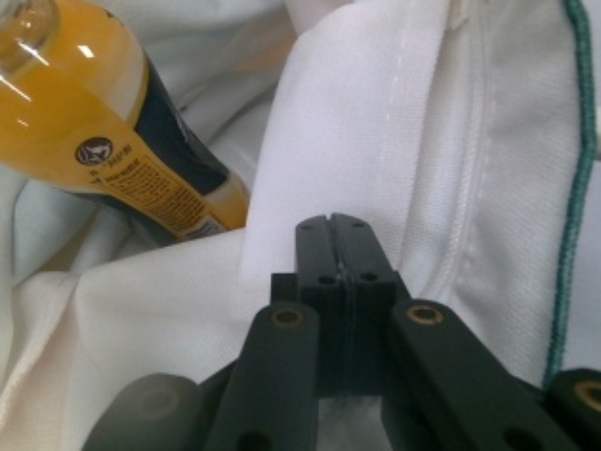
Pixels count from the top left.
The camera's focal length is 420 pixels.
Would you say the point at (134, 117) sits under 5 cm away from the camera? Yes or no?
No
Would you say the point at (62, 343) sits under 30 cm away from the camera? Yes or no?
Yes
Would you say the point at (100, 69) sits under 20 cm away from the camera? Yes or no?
Yes
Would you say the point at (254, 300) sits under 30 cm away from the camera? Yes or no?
Yes
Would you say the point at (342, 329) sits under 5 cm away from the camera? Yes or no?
No
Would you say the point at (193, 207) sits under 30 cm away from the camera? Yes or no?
Yes
